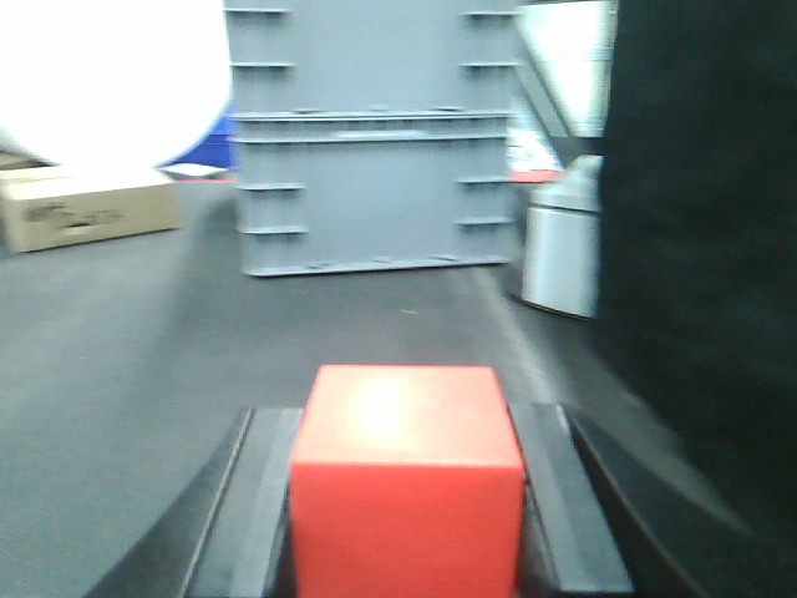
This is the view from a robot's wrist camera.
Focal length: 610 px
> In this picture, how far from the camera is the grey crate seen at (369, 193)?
around 87.3 centimetres
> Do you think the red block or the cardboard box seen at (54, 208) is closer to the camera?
the red block
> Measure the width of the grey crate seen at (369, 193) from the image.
around 21.8 centimetres
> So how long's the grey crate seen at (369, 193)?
around 37.8 centimetres
